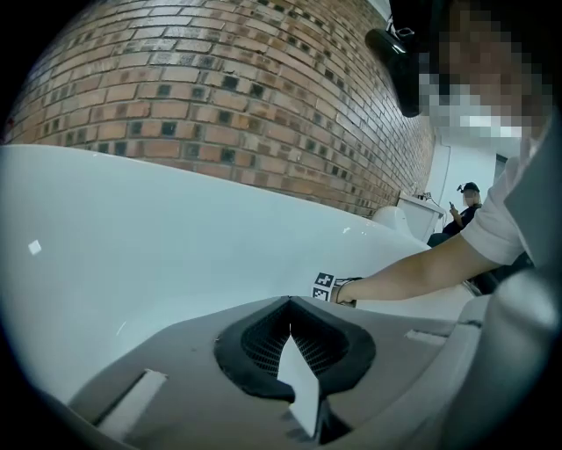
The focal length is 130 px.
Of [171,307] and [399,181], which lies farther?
[399,181]

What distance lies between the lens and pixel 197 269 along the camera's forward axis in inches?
15.08

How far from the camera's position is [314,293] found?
1.248 feet

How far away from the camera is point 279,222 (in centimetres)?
50.6

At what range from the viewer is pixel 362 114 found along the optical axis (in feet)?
1.705

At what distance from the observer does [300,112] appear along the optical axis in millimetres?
409

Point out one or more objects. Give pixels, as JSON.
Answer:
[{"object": "red-brown brick wall", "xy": [219, 87]}]

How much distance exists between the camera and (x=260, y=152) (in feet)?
1.383

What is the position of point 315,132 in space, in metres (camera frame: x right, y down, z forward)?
(0.135, -0.388, 0.470)

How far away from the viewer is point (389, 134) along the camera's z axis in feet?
2.238

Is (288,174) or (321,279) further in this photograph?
(288,174)

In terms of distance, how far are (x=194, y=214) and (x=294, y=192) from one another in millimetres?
389

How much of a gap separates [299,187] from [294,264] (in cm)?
34.3

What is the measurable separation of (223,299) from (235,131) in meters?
0.583

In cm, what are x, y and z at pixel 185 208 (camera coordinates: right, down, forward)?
(-28.2, -5.2, 33.4)

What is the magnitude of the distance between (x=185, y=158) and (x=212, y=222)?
0.720 feet

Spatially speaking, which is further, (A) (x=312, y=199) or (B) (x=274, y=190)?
(A) (x=312, y=199)

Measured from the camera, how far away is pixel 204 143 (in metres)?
0.332
